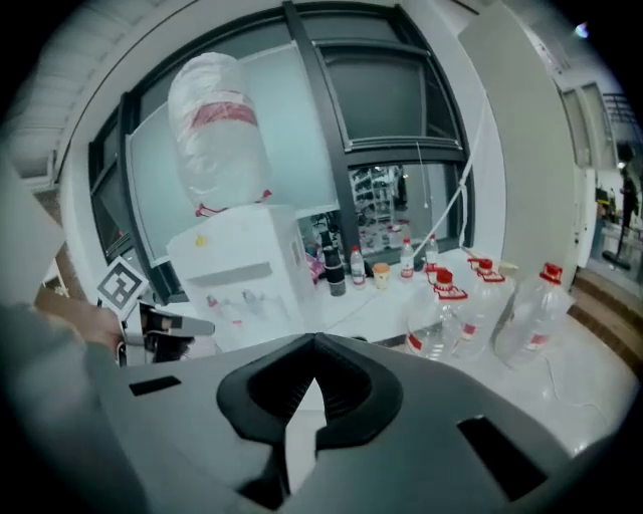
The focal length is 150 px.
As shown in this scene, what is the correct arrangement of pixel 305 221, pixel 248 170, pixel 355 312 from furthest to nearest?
pixel 305 221, pixel 355 312, pixel 248 170

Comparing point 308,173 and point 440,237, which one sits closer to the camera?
point 308,173

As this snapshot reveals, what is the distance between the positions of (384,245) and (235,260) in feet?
3.49

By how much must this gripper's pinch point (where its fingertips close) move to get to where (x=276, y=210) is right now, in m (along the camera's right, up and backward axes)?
(-0.083, 0.147, -0.189)

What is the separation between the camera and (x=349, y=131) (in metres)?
0.85

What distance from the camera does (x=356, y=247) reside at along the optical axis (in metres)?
0.71

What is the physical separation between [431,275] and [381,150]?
2.281 ft

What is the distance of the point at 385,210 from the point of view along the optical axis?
1.03 metres

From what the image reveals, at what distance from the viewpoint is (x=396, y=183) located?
0.97m

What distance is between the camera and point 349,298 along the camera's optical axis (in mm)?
729

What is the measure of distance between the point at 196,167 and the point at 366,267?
0.88 metres

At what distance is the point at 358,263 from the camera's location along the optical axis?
721 mm

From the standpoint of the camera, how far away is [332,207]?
85.8 centimetres

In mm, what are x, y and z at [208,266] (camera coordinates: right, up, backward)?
(-243, -22, -284)

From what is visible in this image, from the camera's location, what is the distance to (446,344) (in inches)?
18.92

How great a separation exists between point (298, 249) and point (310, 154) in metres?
0.66

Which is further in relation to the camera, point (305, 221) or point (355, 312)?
point (305, 221)

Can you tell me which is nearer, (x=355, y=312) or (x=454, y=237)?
(x=355, y=312)

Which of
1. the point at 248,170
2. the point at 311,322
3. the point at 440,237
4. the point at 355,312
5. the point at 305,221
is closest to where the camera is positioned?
the point at 248,170

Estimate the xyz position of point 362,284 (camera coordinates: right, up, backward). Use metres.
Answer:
(0.207, -0.143, -0.747)

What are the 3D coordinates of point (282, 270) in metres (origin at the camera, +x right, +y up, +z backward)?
(-0.075, -0.028, -0.292)

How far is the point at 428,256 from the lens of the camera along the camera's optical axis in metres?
0.69

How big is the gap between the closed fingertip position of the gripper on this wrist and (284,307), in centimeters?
26.6

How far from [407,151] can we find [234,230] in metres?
0.97

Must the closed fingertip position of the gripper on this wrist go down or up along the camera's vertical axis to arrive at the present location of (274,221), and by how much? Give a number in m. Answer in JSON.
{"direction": "up", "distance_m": 0.120}

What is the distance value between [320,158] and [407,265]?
743 millimetres

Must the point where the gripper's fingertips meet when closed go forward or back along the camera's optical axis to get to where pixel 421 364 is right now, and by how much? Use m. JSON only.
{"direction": "back", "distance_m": 0.049}
